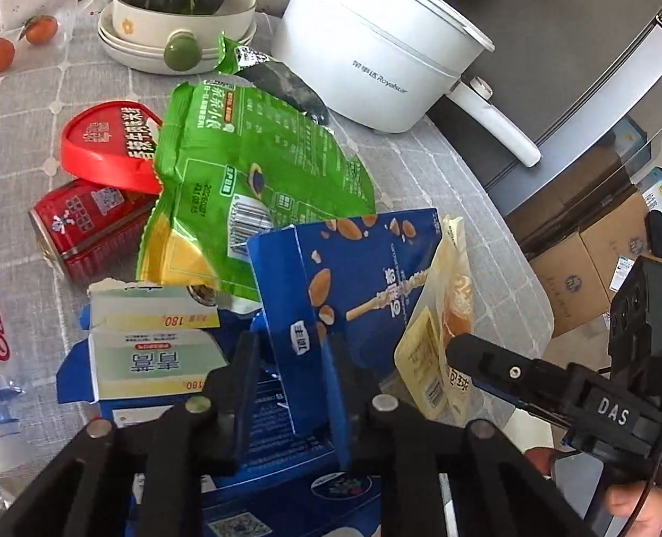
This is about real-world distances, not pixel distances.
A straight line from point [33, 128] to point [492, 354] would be 33 centimeters long.
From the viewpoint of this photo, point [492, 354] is 13 centimeters away.
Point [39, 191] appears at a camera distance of 14 centimeters.
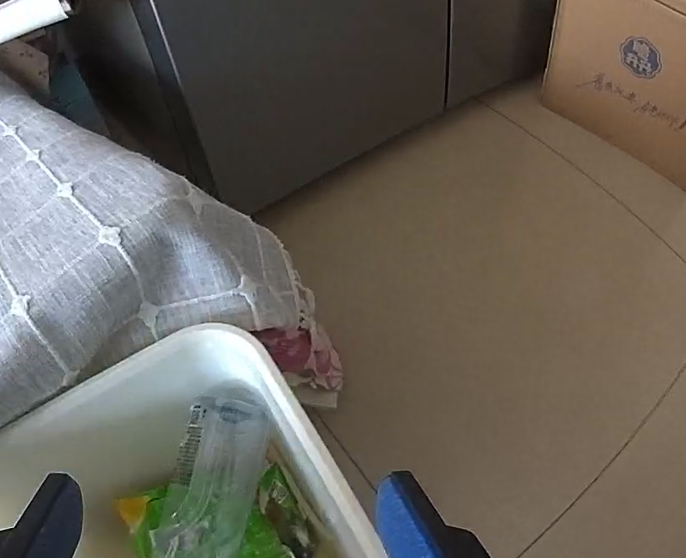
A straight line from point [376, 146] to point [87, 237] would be 53 centimeters long.
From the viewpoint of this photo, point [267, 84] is 55 centimeters away.
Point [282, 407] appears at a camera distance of 29 centimeters.
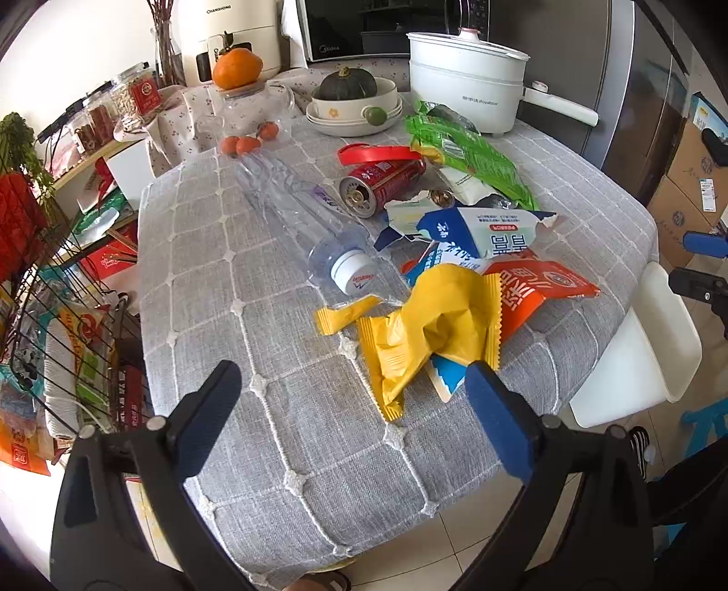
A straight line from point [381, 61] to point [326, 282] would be 57 centimeters long.
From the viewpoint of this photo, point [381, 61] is 48 centimeters away.
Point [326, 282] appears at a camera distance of 24 centimeters.
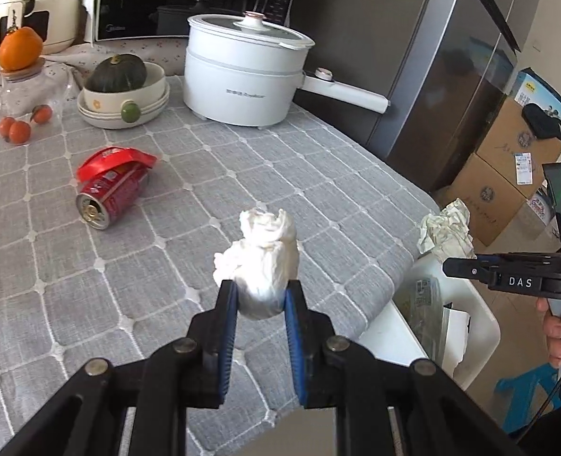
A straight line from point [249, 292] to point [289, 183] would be 32 centimeters long.
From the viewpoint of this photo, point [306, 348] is 8 centimeters away.
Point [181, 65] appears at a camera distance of 57 centimeters.
